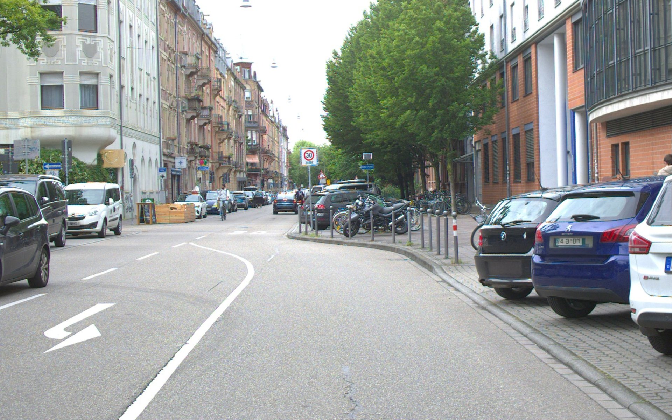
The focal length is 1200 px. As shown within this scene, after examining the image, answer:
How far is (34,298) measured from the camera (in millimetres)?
16870

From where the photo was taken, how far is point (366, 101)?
6568 centimetres

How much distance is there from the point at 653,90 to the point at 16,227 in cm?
1795

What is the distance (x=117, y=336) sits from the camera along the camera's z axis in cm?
1224

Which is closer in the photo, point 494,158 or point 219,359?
point 219,359

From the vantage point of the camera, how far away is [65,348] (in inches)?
444

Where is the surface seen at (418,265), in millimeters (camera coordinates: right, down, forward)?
(1693, 1188, 23971)

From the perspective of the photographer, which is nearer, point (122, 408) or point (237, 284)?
point (122, 408)

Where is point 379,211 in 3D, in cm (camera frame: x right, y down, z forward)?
(135, 17, 3539)

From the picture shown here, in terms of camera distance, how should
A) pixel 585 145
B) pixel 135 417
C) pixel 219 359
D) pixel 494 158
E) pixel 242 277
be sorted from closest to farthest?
pixel 135 417 → pixel 219 359 → pixel 242 277 → pixel 585 145 → pixel 494 158

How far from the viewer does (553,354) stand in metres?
10.9

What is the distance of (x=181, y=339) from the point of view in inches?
472

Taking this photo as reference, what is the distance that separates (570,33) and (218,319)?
3519 cm

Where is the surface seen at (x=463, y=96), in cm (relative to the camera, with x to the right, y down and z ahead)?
(553, -461, 5109)

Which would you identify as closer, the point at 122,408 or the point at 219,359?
the point at 122,408

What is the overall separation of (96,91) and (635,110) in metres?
32.0

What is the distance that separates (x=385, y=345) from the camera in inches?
453

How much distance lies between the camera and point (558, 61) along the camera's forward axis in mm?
49976

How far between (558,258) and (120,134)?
4781cm

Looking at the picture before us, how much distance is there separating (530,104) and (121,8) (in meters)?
20.8

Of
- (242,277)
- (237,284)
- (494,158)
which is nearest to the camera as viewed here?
(237,284)

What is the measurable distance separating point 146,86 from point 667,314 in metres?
64.0

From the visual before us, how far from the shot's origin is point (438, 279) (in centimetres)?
1977
